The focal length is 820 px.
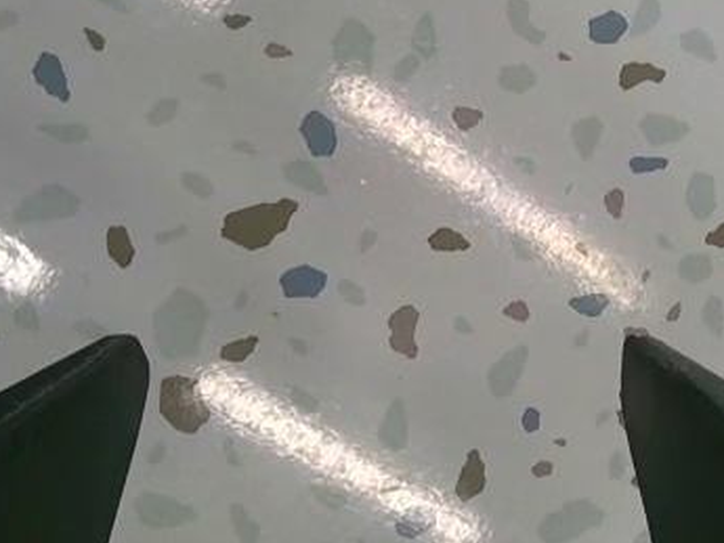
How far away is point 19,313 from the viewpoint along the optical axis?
272 millimetres

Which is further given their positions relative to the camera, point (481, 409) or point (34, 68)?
point (481, 409)

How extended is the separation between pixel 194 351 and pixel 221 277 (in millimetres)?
27

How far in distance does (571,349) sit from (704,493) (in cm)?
20.6

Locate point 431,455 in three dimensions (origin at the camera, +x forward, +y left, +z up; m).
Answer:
(0.305, -0.026, -0.068)

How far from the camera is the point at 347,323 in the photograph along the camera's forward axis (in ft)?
0.957

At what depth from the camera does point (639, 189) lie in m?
0.303

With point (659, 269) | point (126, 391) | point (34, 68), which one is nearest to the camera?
point (126, 391)

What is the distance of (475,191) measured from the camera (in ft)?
0.959

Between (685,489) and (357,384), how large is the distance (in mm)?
188

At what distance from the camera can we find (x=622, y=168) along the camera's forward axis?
301 millimetres

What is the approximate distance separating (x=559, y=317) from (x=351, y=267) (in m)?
0.082

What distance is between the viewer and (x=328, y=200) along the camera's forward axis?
28.4 centimetres

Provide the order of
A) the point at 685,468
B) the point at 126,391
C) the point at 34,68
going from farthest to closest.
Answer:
the point at 34,68
the point at 126,391
the point at 685,468

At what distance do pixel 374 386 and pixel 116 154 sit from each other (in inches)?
4.68

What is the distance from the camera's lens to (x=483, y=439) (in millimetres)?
308

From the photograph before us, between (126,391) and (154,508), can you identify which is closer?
(126,391)

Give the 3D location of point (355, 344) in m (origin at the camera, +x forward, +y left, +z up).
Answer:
(0.293, 0.002, -0.026)

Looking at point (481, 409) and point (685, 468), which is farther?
point (481, 409)

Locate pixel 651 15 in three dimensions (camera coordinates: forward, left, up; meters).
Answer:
(0.294, -0.108, 0.096)

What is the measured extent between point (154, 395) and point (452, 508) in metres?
0.117

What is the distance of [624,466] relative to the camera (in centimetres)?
32.0

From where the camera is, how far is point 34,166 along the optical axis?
0.266m
